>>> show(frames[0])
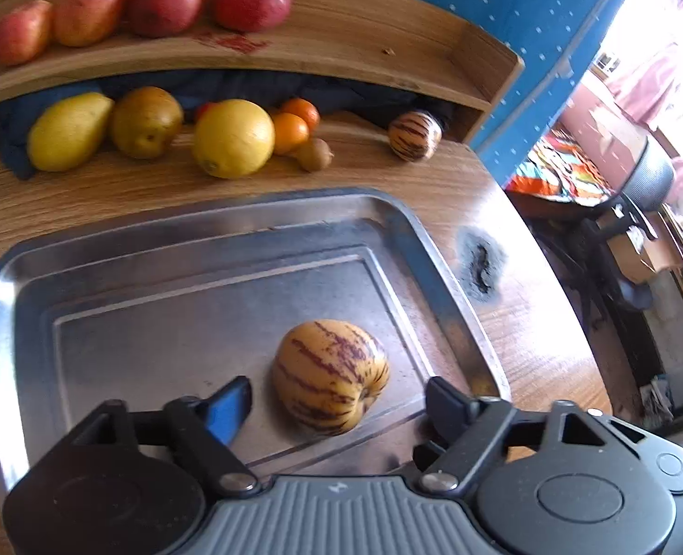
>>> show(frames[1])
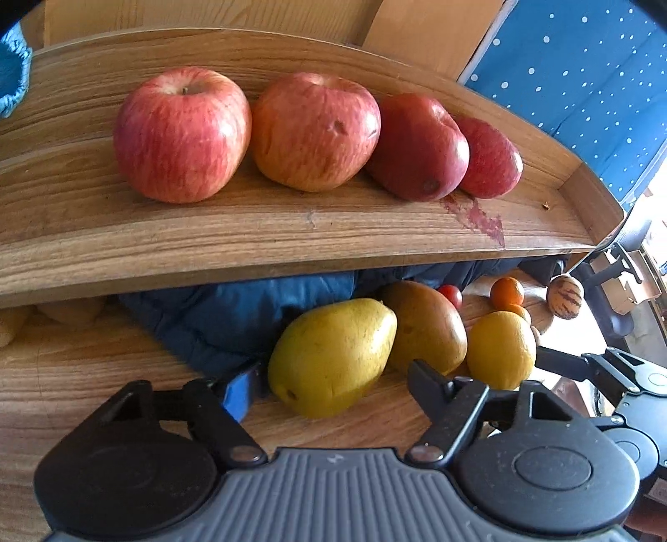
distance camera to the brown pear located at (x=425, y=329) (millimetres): 167
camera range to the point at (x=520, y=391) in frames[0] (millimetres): 217
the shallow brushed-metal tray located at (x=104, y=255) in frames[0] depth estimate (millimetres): 165
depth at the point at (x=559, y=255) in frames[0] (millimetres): 1519
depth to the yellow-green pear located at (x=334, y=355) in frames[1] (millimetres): 135
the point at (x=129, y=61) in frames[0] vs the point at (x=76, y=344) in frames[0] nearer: point at (x=76, y=344) in frames[0]
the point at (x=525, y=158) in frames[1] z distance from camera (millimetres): 274
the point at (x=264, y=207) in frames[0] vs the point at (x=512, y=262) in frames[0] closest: point at (x=264, y=207) in frames[0]
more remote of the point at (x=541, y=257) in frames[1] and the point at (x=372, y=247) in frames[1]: point at (x=541, y=257) in frames[1]
